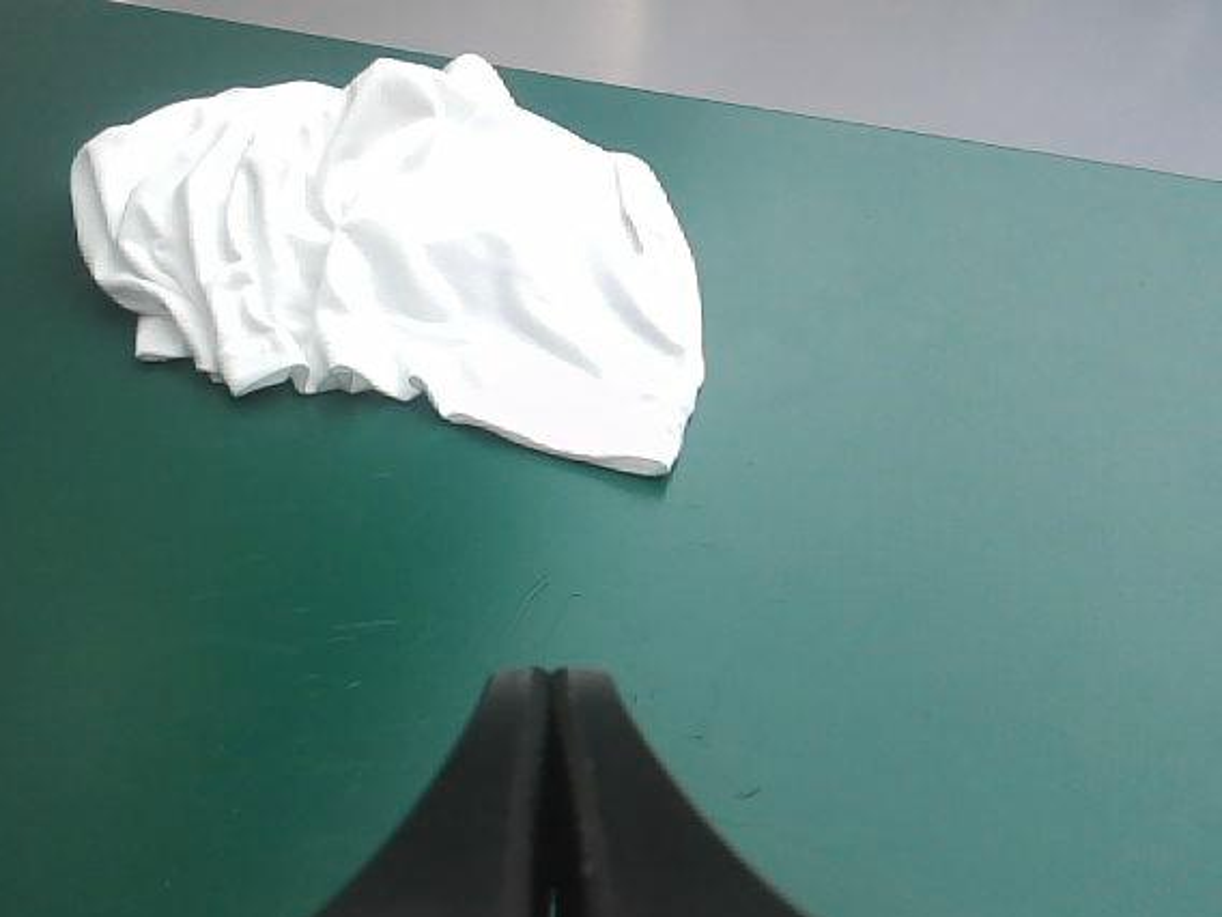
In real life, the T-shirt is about 313 millimetres long.
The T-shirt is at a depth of 516 millimetres.
